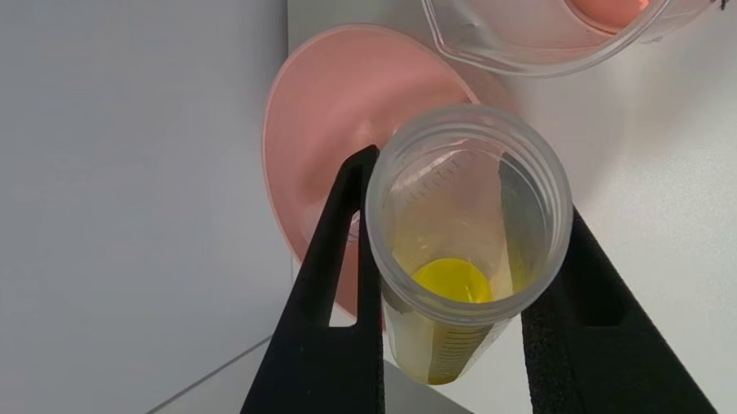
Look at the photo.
Given point 581,150 and point 274,269, return the one farther from the camera.
Point 274,269

If I'm looking through this camera, how far away is point 79,82? Roughly is fine.
10 inches

Is point 634,393 further back in the scene than point 663,46? Write 1 for yes and 0 for no.
0

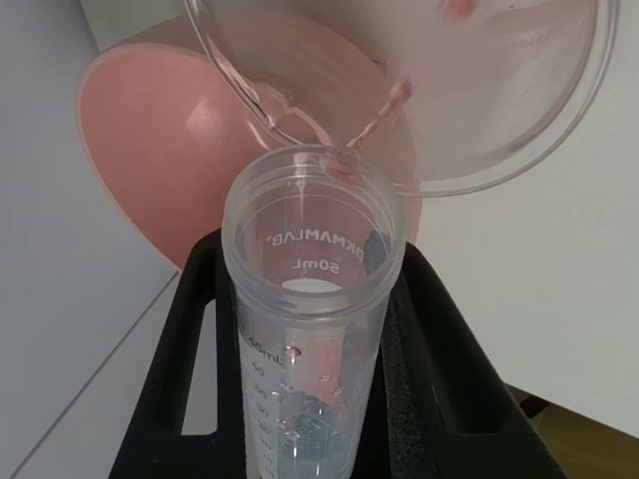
Given point 473,127 and point 33,258, return the one farther from the camera.
Point 33,258

If I'm looking through this camera, how far away is the pink bowl seen at 151,153? Roughly is fine.
11 inches

Is point 74,218 further back in the scene than point 590,104? Write 1 for yes and 0 for no.
1

